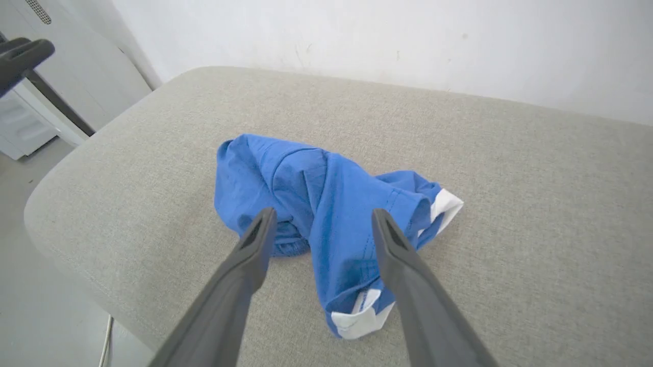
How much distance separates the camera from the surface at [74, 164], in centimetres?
43.4 cm.

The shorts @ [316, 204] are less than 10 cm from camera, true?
No.

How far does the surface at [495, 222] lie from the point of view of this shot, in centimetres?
24.7 cm.

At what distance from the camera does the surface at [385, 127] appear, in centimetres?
36.0 cm.

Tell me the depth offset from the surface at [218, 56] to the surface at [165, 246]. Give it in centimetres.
-50.8 cm.

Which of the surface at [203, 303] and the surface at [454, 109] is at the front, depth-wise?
The surface at [203, 303].

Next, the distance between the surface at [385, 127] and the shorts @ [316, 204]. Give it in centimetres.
21.2 cm.

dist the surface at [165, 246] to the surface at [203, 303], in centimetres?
28.1 cm.

